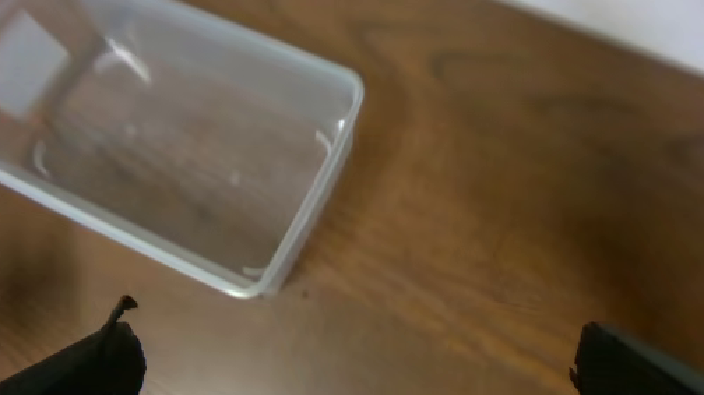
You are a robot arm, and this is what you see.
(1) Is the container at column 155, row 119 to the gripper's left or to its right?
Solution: Left.
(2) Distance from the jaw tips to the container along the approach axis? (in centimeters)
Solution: 36.6 centimeters.
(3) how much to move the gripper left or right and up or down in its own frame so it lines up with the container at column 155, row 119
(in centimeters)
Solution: Left: 20.1 centimeters, down: 4.8 centimeters.
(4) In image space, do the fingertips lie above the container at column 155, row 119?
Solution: No.
